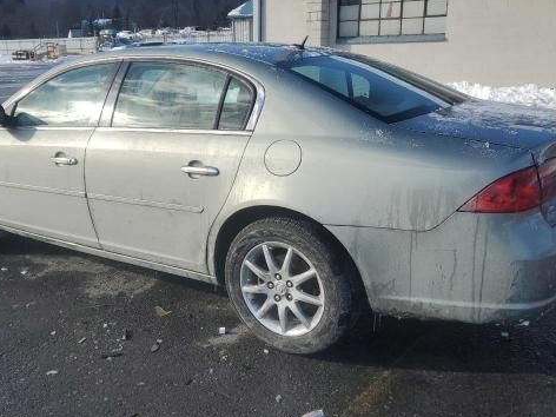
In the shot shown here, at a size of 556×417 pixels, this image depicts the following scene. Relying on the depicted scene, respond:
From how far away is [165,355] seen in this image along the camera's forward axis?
3.02 metres

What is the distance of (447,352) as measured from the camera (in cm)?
299

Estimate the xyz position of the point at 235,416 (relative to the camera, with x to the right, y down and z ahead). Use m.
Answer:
(-0.19, 0.90, 2.51)

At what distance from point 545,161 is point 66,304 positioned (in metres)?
2.82

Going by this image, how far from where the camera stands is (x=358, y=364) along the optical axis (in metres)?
2.90

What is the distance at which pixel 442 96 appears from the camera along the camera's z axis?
3497mm

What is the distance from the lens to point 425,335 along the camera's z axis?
3.18 meters

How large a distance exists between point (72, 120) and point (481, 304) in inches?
105

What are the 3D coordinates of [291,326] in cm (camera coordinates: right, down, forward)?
(7, 61, 300)

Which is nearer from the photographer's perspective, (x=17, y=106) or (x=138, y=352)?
(x=138, y=352)

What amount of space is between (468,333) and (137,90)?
7.70 ft

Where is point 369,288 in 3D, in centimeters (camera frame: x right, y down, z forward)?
(42, 37, 273)

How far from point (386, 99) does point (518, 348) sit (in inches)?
56.8

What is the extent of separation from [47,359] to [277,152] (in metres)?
1.60

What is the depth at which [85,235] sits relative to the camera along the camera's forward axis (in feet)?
12.1

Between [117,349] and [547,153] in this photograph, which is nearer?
[547,153]

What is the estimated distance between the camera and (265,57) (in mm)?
3215

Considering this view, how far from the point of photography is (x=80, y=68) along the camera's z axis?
149 inches

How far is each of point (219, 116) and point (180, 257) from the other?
0.83 m

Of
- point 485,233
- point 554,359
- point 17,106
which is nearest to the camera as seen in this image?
point 485,233

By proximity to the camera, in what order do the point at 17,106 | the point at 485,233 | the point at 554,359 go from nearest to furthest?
the point at 485,233, the point at 554,359, the point at 17,106

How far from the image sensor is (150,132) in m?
3.30

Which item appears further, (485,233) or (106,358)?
(106,358)
